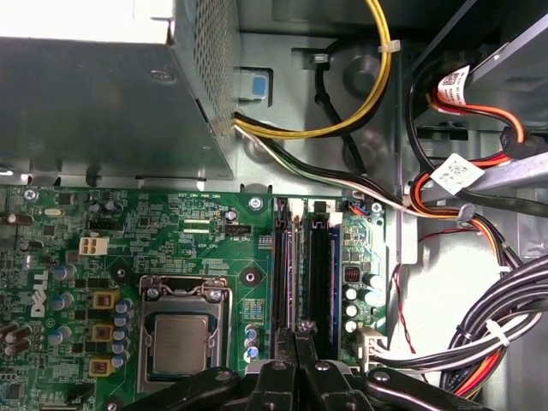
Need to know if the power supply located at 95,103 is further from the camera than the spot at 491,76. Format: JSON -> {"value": false}
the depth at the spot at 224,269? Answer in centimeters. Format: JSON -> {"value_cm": 20.0}
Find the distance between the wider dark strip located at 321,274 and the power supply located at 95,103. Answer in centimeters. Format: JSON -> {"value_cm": 13.8}
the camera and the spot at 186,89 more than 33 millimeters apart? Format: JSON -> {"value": true}
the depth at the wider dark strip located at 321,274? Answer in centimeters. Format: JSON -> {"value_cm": 18.9}
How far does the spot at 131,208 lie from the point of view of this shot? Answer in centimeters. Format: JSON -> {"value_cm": 20.1}
